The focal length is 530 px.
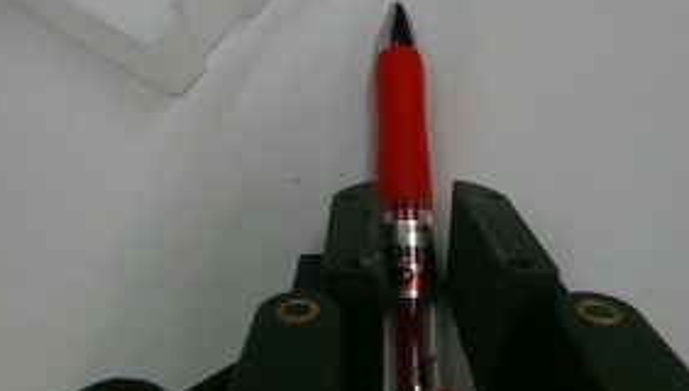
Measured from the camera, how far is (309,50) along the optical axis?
13.5 centimetres

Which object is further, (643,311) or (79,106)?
(79,106)

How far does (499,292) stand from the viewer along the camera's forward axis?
0.07 metres

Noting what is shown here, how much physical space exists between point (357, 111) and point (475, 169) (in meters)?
0.03

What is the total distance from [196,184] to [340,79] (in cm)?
4.3

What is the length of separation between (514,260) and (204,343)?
0.07 metres

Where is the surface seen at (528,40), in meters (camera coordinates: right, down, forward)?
(0.047, -0.039, 0.132)

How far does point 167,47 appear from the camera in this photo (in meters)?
0.12

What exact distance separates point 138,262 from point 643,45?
0.13m

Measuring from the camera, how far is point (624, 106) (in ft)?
0.40

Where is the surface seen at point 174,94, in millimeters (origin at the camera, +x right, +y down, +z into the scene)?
(-42, -25, 133)

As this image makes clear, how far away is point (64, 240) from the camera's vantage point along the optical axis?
12.1 cm

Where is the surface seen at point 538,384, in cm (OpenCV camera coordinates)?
(2.7, 2.6, 7.2)

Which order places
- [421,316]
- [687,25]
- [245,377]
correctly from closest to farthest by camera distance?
[245,377] → [421,316] → [687,25]

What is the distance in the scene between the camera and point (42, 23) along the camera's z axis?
0.15 m

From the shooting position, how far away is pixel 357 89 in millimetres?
130

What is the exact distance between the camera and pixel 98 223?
0.12 m

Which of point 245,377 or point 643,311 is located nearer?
point 245,377

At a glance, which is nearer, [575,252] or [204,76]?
[575,252]

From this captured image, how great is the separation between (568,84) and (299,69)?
6.6cm

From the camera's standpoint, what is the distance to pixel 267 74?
0.438 feet

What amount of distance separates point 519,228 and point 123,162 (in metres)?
0.09

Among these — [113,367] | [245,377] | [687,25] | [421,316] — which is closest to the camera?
[245,377]
